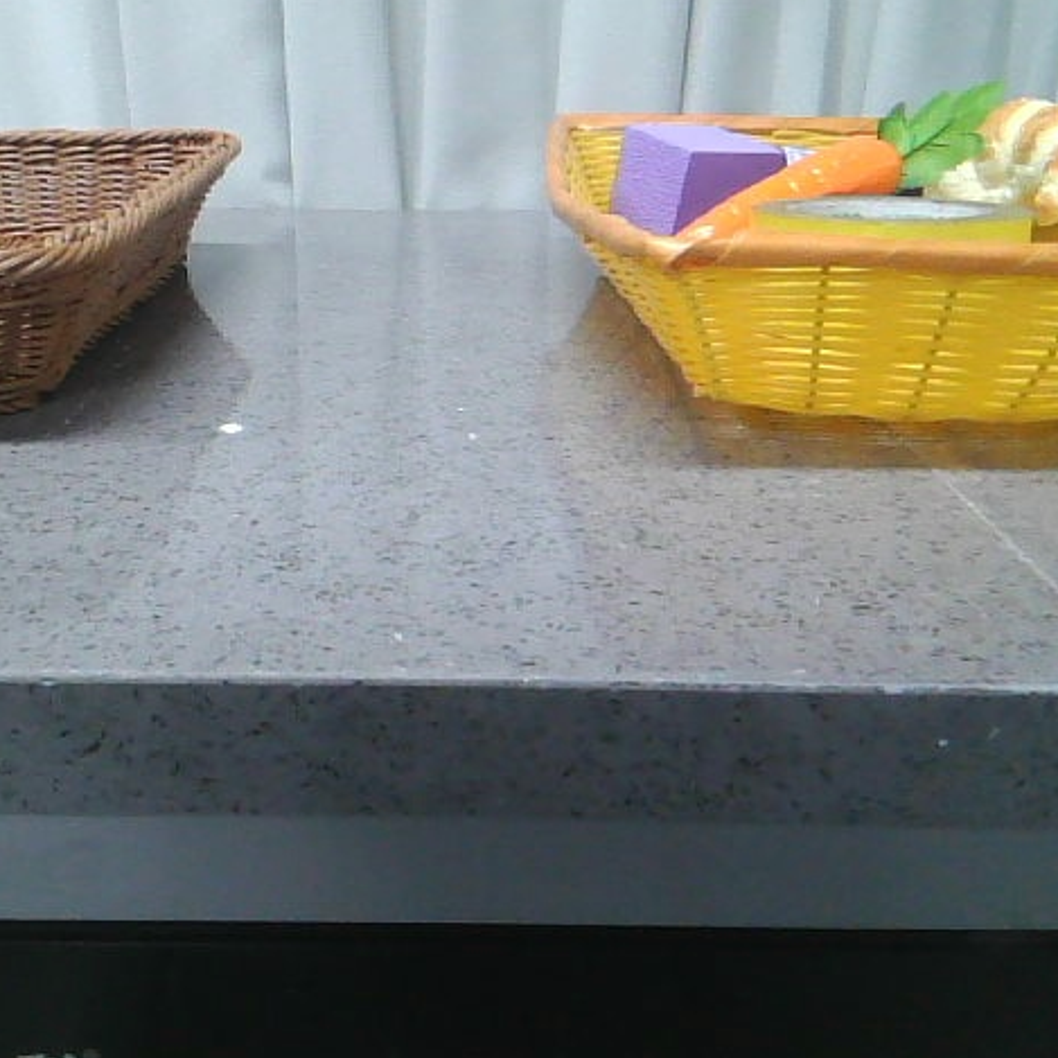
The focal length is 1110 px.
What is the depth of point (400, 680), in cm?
25.2
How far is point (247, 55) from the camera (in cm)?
79.9
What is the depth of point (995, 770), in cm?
25.7
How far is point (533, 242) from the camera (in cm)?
86.1
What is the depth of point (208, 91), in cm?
80.6
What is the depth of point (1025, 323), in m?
0.339
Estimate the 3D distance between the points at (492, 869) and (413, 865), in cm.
2.1
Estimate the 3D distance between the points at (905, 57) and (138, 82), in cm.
54.6
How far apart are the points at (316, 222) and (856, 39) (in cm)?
42.2
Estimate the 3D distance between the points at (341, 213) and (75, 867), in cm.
63.3
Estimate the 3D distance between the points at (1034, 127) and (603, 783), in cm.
49.1
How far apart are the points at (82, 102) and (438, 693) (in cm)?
72.3
